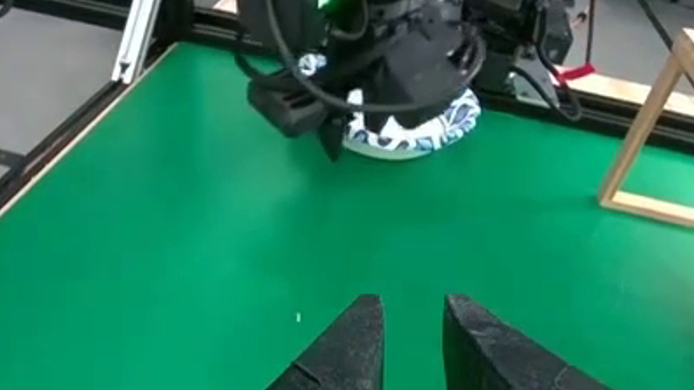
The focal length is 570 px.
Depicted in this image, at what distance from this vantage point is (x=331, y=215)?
0.47 m

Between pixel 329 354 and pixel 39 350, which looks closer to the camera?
pixel 329 354

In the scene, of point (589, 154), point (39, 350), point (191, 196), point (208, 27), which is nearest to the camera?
point (39, 350)

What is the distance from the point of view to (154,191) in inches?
18.22

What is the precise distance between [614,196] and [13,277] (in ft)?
1.66

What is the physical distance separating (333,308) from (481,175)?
23.3 cm

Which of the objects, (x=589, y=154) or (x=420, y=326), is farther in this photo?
(x=589, y=154)

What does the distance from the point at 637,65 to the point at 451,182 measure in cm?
320.2

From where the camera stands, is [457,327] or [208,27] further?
[208,27]

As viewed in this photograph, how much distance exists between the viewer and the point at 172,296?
378mm

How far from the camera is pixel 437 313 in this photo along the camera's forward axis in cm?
39.8

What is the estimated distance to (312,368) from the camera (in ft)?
0.24

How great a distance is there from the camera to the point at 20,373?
31.9cm

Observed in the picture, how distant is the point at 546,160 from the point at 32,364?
0.49 metres

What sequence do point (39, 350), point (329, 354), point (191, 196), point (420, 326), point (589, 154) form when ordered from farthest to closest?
point (589, 154), point (191, 196), point (420, 326), point (39, 350), point (329, 354)

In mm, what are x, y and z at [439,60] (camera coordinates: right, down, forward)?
(64, -92, 395)

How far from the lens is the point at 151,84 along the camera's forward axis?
0.60 meters

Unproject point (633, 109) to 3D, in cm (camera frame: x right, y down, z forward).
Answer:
(34.4, -10.2, 66.8)

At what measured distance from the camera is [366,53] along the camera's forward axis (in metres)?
0.41

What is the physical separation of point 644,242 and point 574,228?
2.62 inches

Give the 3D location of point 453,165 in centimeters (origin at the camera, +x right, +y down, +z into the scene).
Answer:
(10.5, -2.9, 55.5)

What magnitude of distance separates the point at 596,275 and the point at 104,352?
0.37 metres

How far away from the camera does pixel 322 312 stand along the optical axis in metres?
0.39
